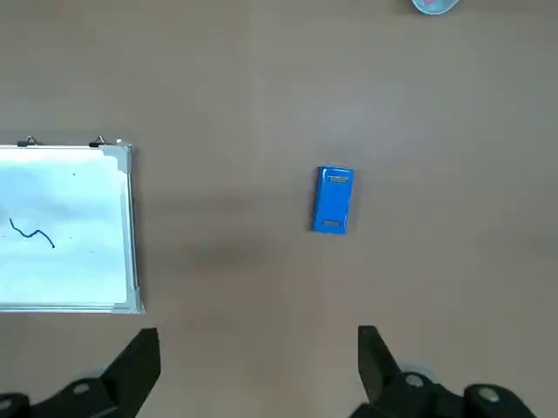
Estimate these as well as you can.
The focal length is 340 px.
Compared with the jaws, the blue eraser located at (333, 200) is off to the right.
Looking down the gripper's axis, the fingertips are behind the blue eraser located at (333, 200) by 40 cm.
